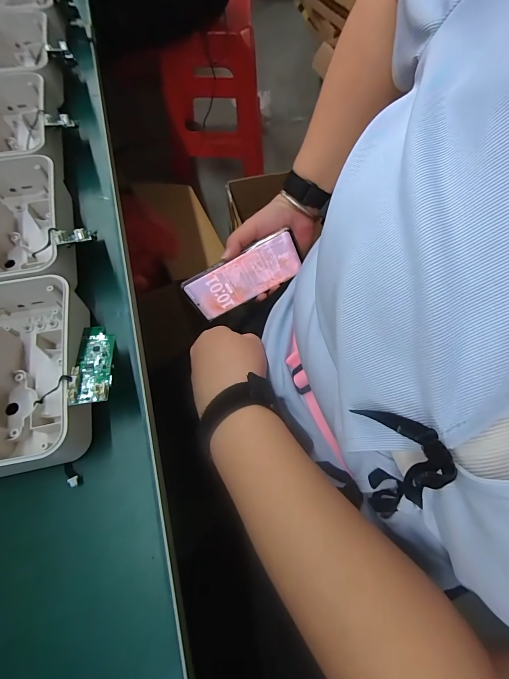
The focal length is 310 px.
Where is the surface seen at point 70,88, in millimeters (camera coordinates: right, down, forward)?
(-220, -301, 375)

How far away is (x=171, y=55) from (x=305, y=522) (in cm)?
121.4

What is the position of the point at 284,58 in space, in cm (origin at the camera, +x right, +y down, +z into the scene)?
(13.6, -125.7, 140.4)

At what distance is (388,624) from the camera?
152 mm

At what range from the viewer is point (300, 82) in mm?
1441

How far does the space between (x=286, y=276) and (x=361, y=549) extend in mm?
332

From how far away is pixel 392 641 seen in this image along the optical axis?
148 mm

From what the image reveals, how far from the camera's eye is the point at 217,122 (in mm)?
1361

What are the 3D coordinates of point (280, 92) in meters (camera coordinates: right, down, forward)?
(0.117, -1.108, 1.406)

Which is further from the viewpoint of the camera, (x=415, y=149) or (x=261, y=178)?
(x=261, y=178)

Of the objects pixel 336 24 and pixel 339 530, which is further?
pixel 336 24

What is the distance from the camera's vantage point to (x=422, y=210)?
0.164 metres

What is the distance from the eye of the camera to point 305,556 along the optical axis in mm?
176

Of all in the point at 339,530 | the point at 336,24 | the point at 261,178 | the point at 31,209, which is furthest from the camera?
the point at 336,24

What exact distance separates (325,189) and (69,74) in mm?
341

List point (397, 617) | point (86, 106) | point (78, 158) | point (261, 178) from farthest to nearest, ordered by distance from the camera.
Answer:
point (261, 178)
point (86, 106)
point (78, 158)
point (397, 617)

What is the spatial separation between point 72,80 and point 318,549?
54.4 centimetres

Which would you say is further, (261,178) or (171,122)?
(171,122)

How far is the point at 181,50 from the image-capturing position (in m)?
0.907

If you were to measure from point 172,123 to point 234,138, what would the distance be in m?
0.477

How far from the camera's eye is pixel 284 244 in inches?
15.82

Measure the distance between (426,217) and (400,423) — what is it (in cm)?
10.6

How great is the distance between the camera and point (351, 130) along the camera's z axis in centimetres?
32.4
